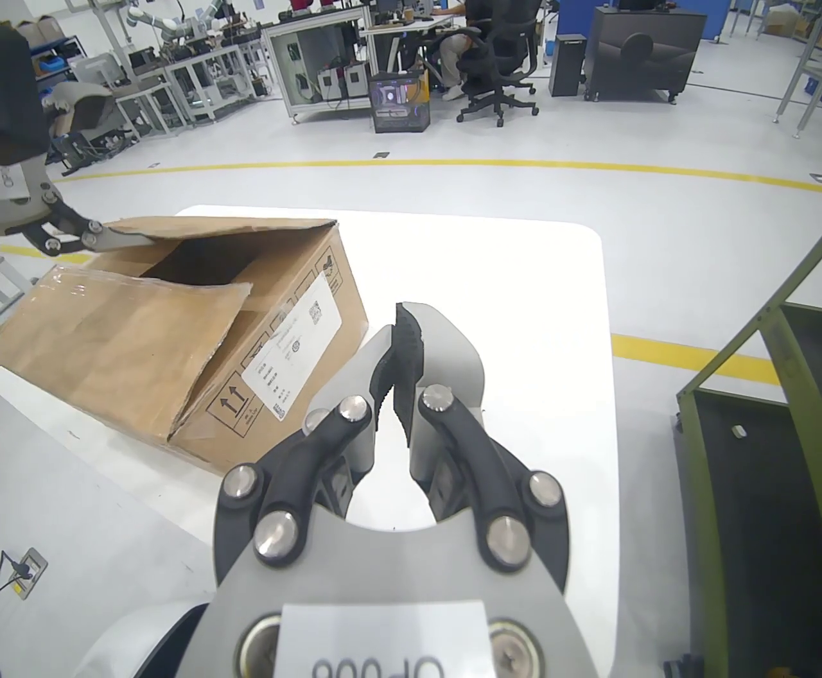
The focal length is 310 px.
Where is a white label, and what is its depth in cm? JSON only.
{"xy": [278, 373], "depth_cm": 26.9}
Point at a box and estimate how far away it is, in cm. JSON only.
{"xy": [149, 339], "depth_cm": 21.8}
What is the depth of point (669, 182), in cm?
158.9
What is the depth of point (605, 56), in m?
2.266
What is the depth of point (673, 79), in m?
2.206
